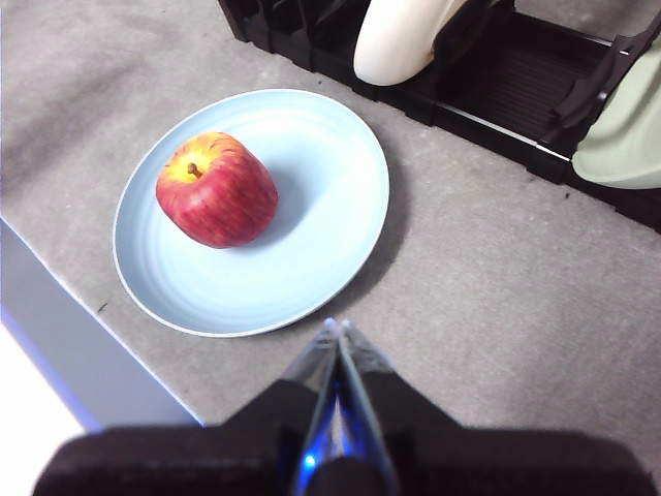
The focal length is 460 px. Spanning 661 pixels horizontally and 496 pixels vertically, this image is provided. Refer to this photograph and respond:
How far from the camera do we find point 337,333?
109 mm

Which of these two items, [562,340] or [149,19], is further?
[149,19]

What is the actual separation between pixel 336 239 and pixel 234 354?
0.331 ft

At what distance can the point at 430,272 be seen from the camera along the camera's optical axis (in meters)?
0.300

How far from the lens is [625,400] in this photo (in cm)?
24.6

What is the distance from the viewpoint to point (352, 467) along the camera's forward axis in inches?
2.40

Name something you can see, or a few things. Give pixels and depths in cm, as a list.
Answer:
- plate (311,228): 32.7 cm
- rack (496,93): 34.7 cm
- apple (218,190): 28.0 cm

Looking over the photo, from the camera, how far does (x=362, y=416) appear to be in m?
0.077

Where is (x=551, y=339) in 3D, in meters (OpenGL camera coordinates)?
(0.121, -0.053, -0.267)

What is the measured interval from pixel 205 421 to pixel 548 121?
0.982 ft

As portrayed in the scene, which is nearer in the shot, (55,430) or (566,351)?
(566,351)

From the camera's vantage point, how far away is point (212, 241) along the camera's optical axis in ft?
0.978

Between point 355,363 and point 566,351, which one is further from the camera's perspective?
point 566,351

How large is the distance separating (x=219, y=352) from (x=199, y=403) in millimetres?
32

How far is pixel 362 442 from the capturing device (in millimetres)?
78

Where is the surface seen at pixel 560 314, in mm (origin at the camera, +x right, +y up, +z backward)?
(129, -40, -272)

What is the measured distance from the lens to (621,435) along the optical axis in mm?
239

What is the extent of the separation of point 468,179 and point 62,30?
0.470m
